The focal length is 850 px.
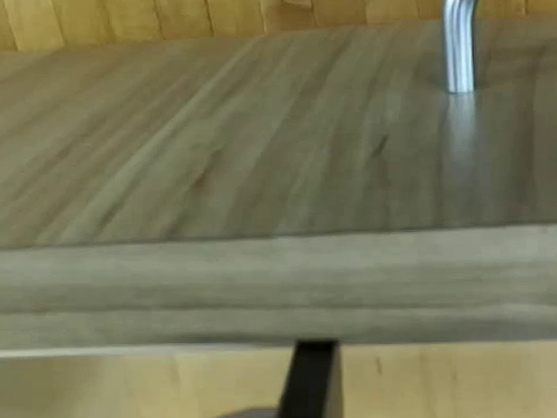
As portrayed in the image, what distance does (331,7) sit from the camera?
0.905m

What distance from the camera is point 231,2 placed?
0.929 m

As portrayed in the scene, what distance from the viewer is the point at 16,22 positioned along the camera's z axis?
0.997m

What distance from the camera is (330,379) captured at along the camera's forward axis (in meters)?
0.135

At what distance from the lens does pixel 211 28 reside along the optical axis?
947 millimetres

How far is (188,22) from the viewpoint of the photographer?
951 mm
